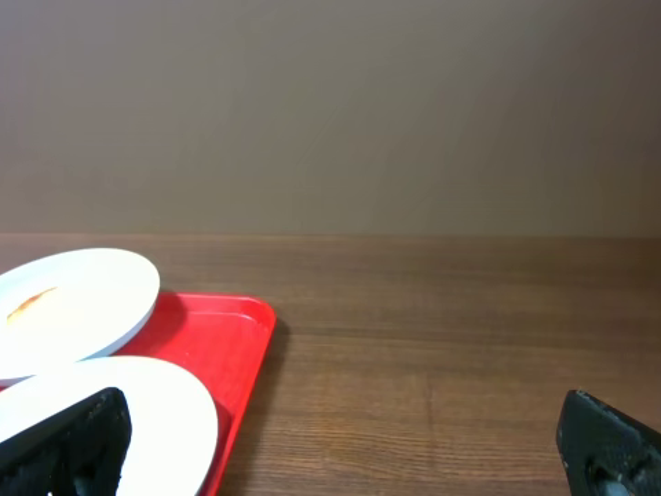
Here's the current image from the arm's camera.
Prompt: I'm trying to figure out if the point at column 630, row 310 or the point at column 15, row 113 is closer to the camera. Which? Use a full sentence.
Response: Of the two, the point at column 630, row 310 and the point at column 15, row 113, the one nearest the camera is the point at column 630, row 310.

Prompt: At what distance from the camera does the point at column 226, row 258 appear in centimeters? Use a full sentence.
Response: The photo places the point at column 226, row 258 at a depth of 56.6cm.

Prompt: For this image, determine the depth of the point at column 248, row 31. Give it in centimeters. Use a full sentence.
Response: The point at column 248, row 31 appears at a camera distance of 50.9cm.

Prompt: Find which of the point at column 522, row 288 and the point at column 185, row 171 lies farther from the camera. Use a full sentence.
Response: In terms of distance to the camera, between the point at column 522, row 288 and the point at column 185, row 171 the larger belongs to the point at column 185, row 171.

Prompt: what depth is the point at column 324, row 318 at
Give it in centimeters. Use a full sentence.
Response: From where the picture was taken, the point at column 324, row 318 is about 44.3cm away.

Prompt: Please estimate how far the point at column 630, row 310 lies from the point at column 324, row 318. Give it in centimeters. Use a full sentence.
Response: The vector from the point at column 630, row 310 to the point at column 324, row 318 has a length of 31.2cm.

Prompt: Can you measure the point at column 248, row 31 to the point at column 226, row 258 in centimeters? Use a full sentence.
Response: The 3D distance between the point at column 248, row 31 and the point at column 226, row 258 comes to 26.9cm.

